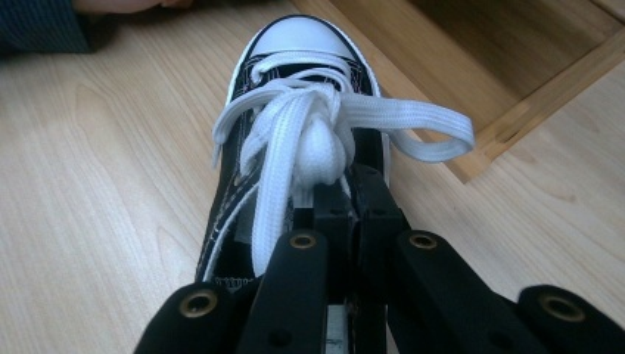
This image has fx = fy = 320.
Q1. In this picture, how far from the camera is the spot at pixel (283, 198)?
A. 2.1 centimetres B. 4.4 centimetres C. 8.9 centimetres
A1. C. 8.9 centimetres

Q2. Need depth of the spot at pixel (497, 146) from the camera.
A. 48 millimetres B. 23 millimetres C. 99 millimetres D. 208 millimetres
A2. D. 208 millimetres

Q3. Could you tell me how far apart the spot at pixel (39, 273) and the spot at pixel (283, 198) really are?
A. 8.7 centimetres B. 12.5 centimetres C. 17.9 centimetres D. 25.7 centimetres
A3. C. 17.9 centimetres

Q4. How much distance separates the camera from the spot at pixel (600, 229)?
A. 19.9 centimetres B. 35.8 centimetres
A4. A. 19.9 centimetres

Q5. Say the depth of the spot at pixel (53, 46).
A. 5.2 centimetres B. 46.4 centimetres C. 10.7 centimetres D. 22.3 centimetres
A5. D. 22.3 centimetres

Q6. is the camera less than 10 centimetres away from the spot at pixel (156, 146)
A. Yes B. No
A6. B. No

